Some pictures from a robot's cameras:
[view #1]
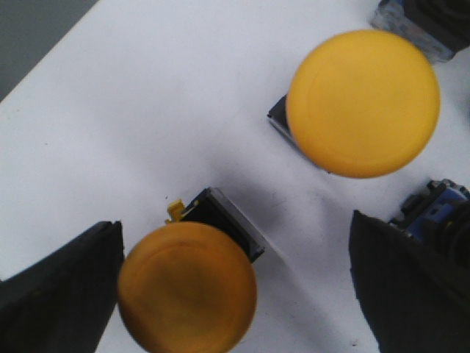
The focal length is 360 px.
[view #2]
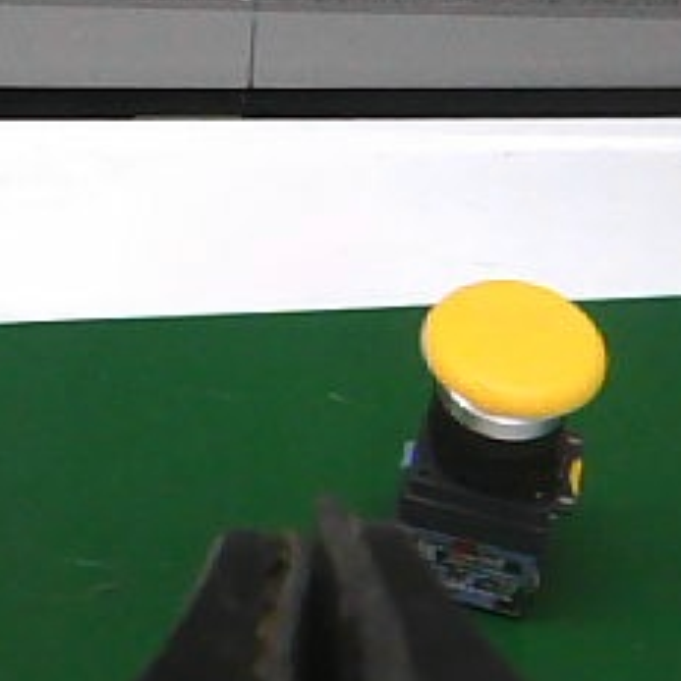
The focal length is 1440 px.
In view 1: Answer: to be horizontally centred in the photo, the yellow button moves left.
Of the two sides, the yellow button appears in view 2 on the right.
